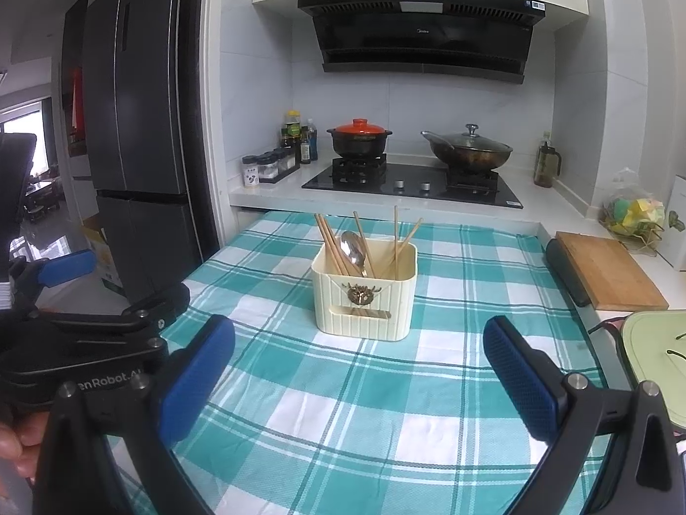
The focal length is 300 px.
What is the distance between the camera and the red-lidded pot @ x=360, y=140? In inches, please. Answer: About 42.7 in
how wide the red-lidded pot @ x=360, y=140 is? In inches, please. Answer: About 8.2 in
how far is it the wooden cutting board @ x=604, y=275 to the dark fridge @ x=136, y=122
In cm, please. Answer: About 159.9 cm
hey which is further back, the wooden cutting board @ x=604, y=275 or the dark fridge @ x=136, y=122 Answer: The dark fridge
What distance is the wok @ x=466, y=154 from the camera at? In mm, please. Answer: About 956 mm
